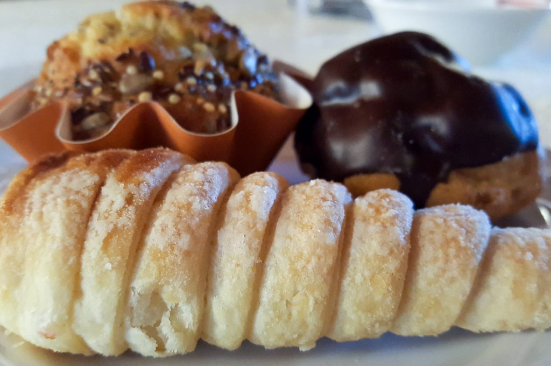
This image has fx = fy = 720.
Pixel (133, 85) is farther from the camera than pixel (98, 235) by 34 millimeters.
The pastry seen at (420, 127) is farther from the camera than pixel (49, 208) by 25 millimeters.
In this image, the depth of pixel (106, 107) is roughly 155 millimeters.
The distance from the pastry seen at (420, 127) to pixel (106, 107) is 67 millimeters.
